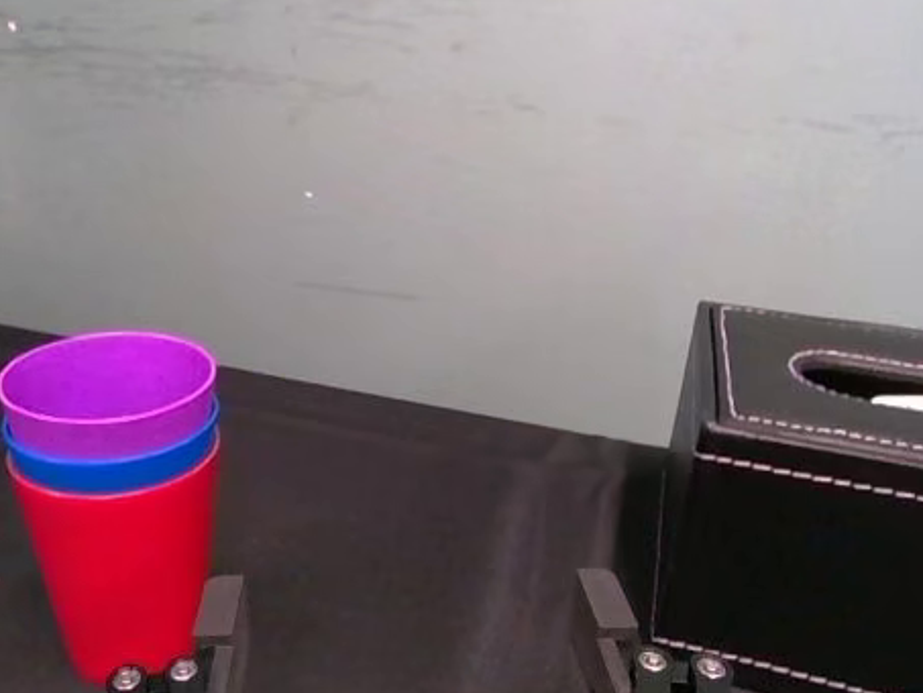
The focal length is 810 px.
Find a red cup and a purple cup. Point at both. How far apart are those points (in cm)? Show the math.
Red cup: pixel (121, 555), depth ≈ 23.1 cm
Purple cup: pixel (127, 392), depth ≈ 27.3 cm
Difference in the image plane ≈ 4.6 cm
Depth difference = 27.3 - 23.1 = 4.2 cm
Straight-line distance = √(difference in the image plane² + depth difference²) = √(4.6² + 4.2²) = 6.2 cm
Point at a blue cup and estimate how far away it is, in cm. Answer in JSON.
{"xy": [127, 473], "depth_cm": 22.0}
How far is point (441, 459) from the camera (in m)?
0.405
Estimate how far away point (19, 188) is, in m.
0.859
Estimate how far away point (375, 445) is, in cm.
41.7
